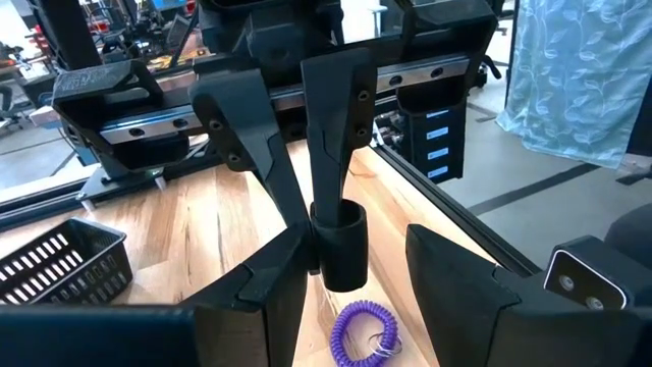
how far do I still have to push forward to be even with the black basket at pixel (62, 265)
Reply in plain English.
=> Only counting the approach direction, the black basket at pixel (62, 265) is forward of the fingertip plane by 8.1 in.
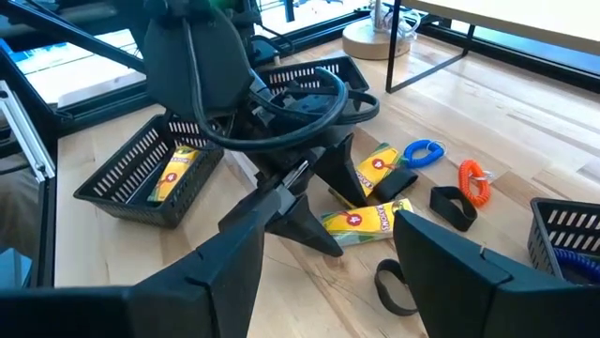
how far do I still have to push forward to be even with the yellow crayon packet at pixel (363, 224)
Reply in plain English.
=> Only counting the approach direction, the yellow crayon packet at pixel (363, 224) is forward of the fingertip plane by 6.5 in.
